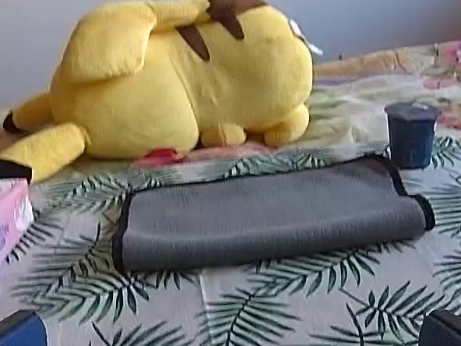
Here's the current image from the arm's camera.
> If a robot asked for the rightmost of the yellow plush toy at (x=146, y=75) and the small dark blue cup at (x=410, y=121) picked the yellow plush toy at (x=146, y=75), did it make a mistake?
yes
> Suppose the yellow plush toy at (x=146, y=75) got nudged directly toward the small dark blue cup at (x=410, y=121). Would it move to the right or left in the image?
right
